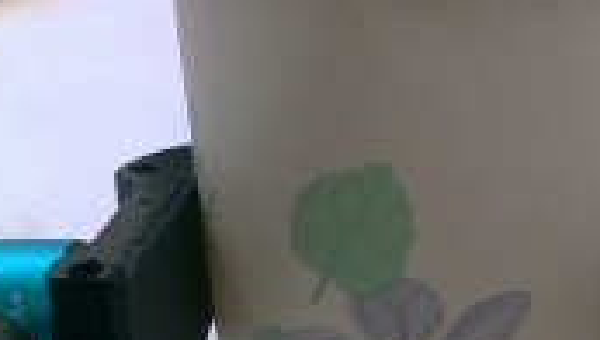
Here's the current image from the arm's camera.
depth from camera for the point at (431, 116)
Measure in cm. Answer in JSON.
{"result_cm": 6.6}
Could you estimate how far the point at (556, 223) is from the camera (cm)? Answer in JSON.
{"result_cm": 7.1}
If I'm looking through this camera, how far away is the point at (560, 126) (cm)? Answer in JSON.
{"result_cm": 6.6}
How far does the point at (504, 223) lie from the point of view of this shot (cm)? Answer in JSON.
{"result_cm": 7.0}
farther from camera: the point at (164, 109) than the point at (258, 255)? Answer in JSON.
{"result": true}
